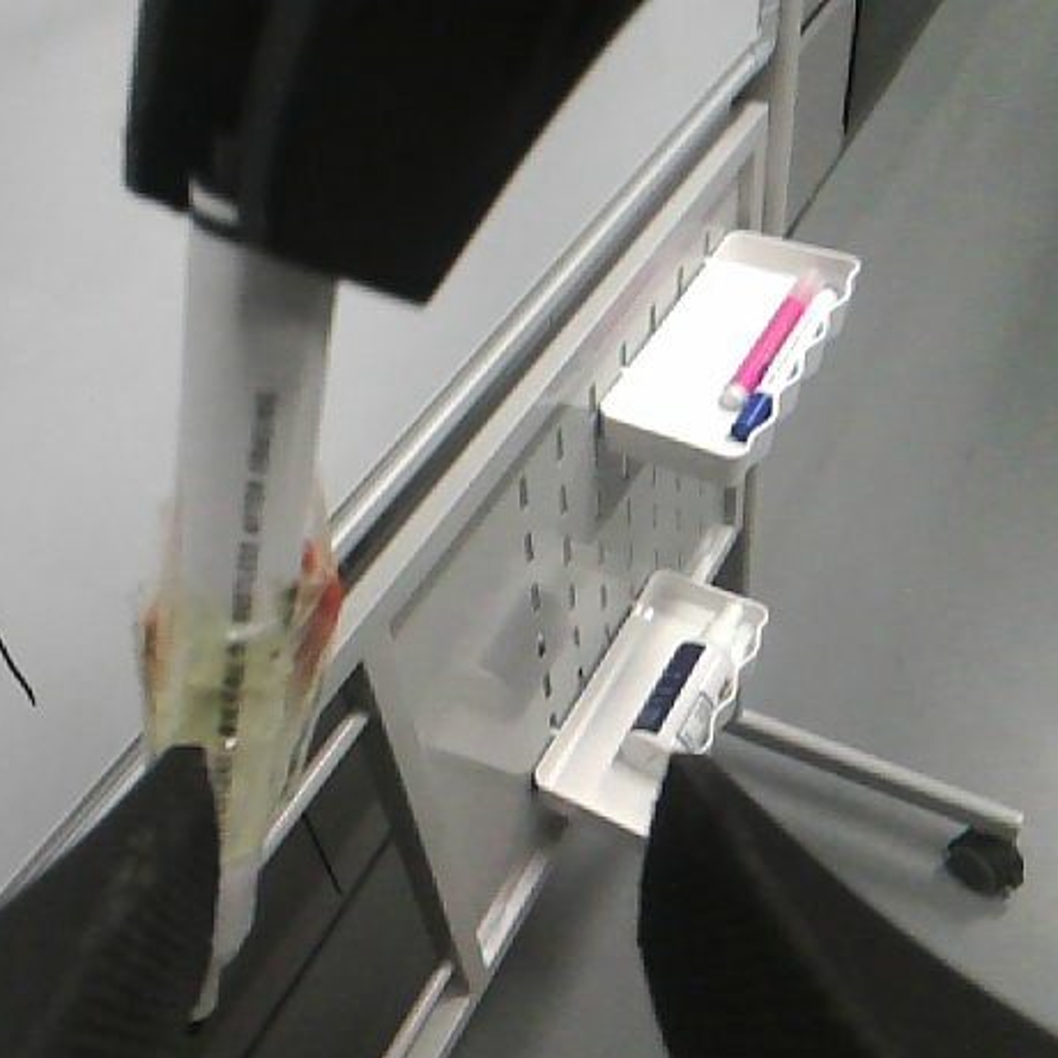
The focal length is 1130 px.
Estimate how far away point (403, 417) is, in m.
0.43
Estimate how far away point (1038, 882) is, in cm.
104.2
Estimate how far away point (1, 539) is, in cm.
28.4
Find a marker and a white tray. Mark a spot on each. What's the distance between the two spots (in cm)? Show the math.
Marker: at (787, 316), depth ≈ 68.5 cm
White tray: at (665, 415), depth ≈ 64.0 cm
Difference in the image plane ≈ 10.4 cm
Depth difference = 68.5 − 64.0 = 4.5 cm
Straight-line distance = √(difference in the image plane² + depth difference²) = √(10.4² + 4.5²) = 11.3 cm
